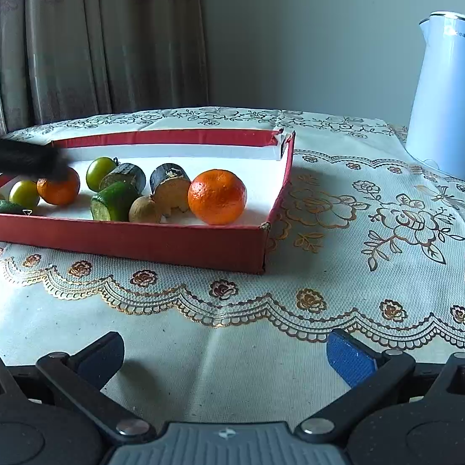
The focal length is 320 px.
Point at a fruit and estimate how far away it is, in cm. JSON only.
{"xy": [218, 196], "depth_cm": 21.9}
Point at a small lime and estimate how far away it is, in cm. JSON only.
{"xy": [103, 164], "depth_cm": 27.9}
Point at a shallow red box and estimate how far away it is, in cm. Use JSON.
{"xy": [236, 247], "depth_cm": 18.5}
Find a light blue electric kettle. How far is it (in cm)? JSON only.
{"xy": [458, 133], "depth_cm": 30.3}
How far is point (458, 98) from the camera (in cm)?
28.3
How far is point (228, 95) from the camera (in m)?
1.20
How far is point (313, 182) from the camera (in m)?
0.30
